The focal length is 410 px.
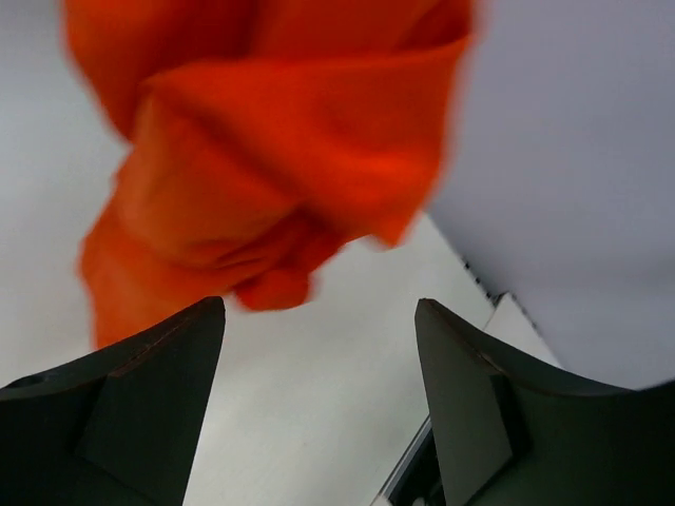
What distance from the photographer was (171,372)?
103 mm

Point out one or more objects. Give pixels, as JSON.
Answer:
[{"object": "dangling cloth", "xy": [264, 179]}]

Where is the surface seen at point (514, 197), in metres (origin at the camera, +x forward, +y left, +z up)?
(0.596, -0.262, 0.090)

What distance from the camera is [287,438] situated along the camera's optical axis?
0.38 m

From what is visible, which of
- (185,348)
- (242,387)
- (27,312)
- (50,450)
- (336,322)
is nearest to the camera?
(50,450)

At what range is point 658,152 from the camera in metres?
0.47

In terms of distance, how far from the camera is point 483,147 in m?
0.59

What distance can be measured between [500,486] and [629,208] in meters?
0.57

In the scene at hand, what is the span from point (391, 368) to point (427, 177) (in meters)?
0.38

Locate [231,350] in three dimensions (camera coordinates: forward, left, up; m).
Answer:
(0.380, 0.094, -0.084)

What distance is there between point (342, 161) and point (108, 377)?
82mm

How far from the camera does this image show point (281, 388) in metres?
0.39

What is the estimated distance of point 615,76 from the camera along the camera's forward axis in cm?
46.4

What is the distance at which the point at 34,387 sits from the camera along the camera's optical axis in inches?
2.70

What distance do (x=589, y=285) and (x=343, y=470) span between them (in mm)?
449

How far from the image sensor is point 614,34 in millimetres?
448

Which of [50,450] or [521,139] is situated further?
[521,139]

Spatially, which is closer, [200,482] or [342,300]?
[200,482]
